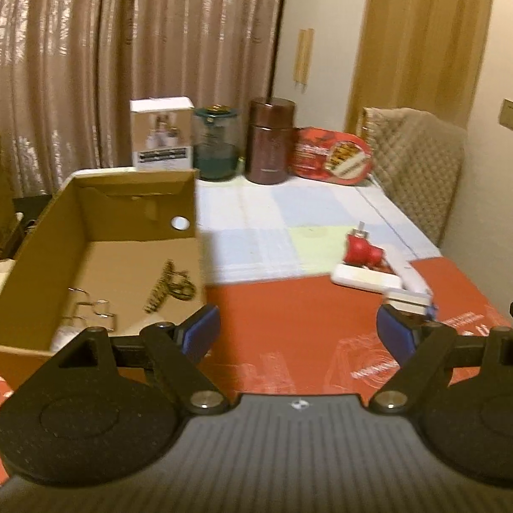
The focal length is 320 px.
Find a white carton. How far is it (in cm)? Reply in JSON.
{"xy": [163, 140], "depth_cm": 60.6}
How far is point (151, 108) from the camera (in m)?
0.562
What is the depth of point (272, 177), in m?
0.737
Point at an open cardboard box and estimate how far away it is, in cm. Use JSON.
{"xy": [97, 201], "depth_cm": 43.4}
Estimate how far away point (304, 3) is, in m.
1.033
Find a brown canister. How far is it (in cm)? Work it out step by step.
Location: (271, 146)
Edge pixels: (266, 185), (274, 99)
Size in the image = √((274 − 266)² + (185 − 99)²) = 86 px
True size ≈ 20.4 cm
Distance = focal length × true size / size in the image = 320 × 20.4 / 86 = 75.9 cm
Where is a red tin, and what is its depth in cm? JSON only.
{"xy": [333, 157], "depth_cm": 77.5}
